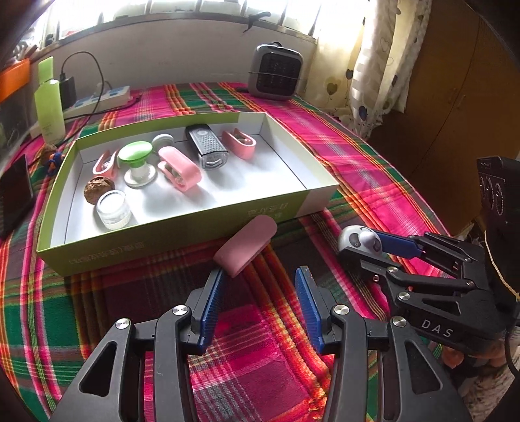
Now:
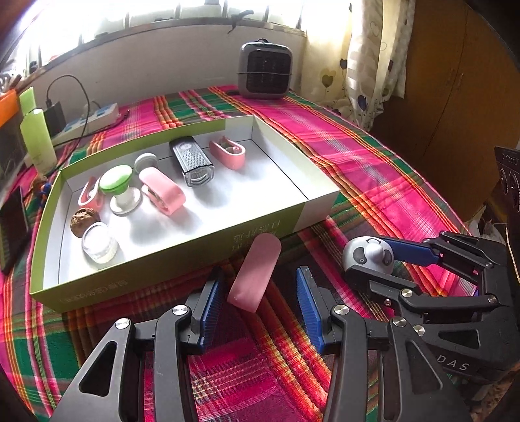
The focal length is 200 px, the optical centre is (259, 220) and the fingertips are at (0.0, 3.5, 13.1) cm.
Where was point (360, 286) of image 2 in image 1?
[352, 267]
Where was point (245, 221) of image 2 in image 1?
[257, 199]
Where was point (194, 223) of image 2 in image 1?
[207, 200]
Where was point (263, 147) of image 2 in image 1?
[270, 142]
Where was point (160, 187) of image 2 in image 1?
[179, 164]
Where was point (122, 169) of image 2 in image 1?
[142, 144]
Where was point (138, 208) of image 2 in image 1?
[153, 183]
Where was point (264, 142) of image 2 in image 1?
[272, 138]
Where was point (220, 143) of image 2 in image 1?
[233, 134]
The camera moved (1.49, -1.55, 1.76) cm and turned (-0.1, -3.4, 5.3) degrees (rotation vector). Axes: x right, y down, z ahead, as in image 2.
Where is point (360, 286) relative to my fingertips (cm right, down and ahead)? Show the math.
In image 1: (352, 267)
Lens distortion: too large to triangulate
Estimated depth ≈ 11.9 cm
Right of the camera ≈ 6.9 cm
Down from the camera ≈ 4.5 cm
From the fingertips = (right, down, depth) − fingertips = (6.9, 4.5, 11.9) − (0.0, 3.5, 13.1) = (6.9, 1.0, -1.2) cm
Between the fingers? no
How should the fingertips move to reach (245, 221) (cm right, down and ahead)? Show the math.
In image 1: (257, 199)
Lens distortion: small
Corrected for the turn = (257, 199) rotated by (0.1, 3.4, -5.3) degrees = (267, 198)
Shift in y = 198 − 221 = -23 px
Pixels from centre = 198 − 220 = -22 px
Depth = (focal length × move down − pixels from centre × move ahead) / shift = (200 × (-1.55) − (-22) × 1.76) / (-23) = (-310 − (-38.72)) / (-23) = -271.28 / (-23) = 11.8 cm
Right of the camera = (x − centre x) × depth / focal length = (245 − 259) × 11.8 / 200 = -0.8 cm
Down from the camera = (y − centre y) × depth / focal length = (221 − 220) × 11.8 / 200 = 0.1 cm
From the fingertips = (right, down, depth) − fingertips = (-0.8, 0.1, 11.8) − (0.0, 3.5, 13.1) = (-0.8, -3.4, -1.3) cm
Between the fingers? no
